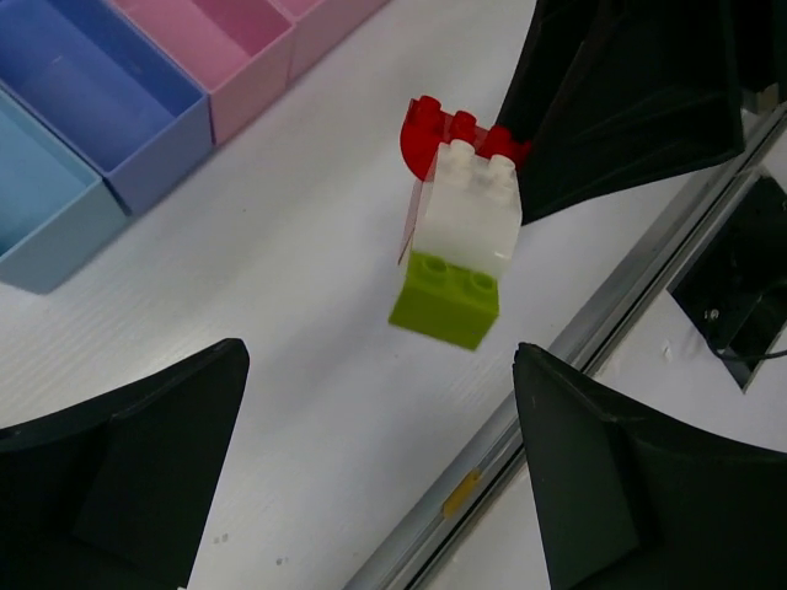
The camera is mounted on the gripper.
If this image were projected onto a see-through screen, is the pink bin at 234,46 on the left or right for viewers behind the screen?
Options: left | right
right
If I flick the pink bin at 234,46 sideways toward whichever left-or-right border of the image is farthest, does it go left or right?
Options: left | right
right
